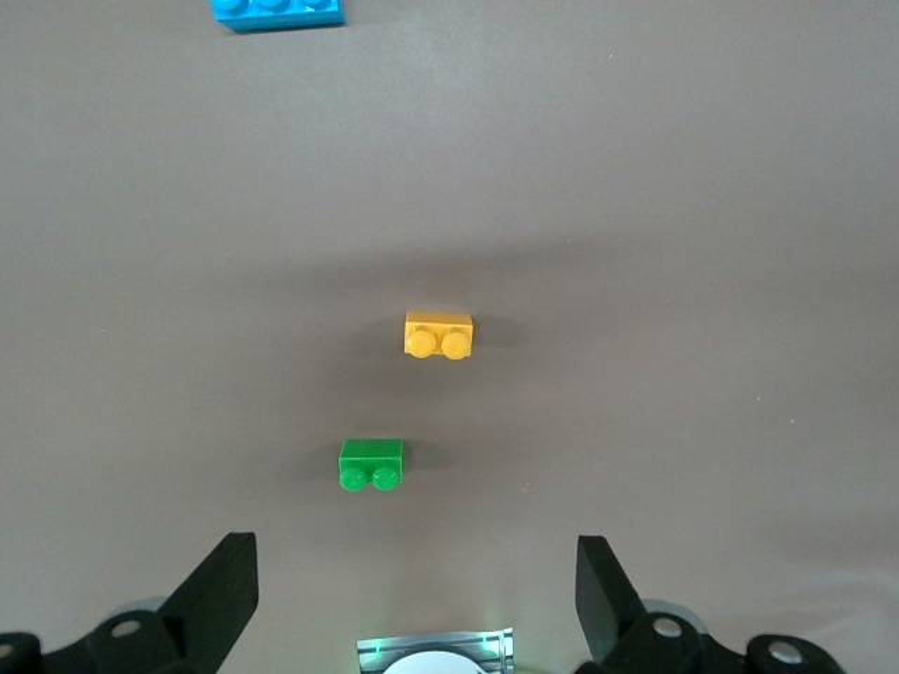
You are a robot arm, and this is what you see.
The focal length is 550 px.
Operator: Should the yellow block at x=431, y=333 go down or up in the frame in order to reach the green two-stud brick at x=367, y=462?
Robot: down
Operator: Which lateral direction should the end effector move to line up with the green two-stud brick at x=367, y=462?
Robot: left
